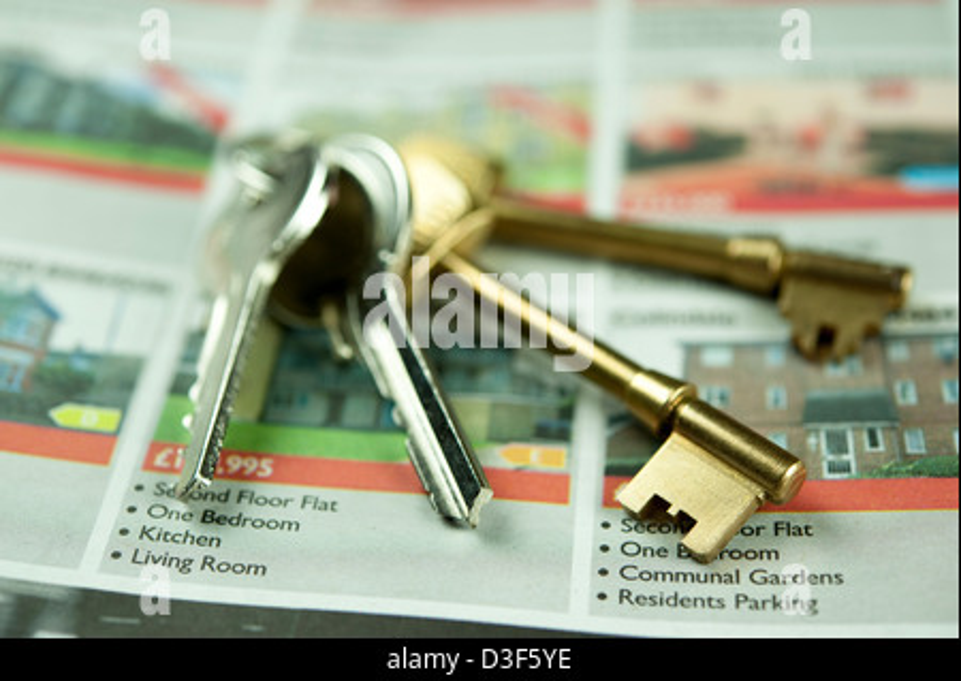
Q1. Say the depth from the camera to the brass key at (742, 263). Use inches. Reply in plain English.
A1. The brass key at (742, 263) sits 8.6 inches from the camera.

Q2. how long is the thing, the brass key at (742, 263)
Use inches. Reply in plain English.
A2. The overall length of the brass key at (742, 263) works out to 2.7 inches.

